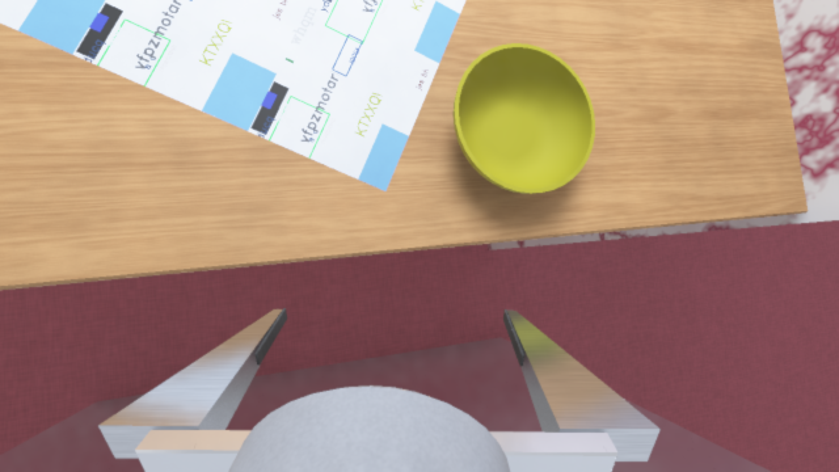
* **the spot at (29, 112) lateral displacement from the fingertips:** Left 9 inches.
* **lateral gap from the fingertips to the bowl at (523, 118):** Right 4 inches.
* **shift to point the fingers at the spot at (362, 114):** Left 1 inch, then up 3 inches.
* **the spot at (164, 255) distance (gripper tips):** 7 inches.
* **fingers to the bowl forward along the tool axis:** 7 inches.
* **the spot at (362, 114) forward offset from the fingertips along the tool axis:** 6 inches.
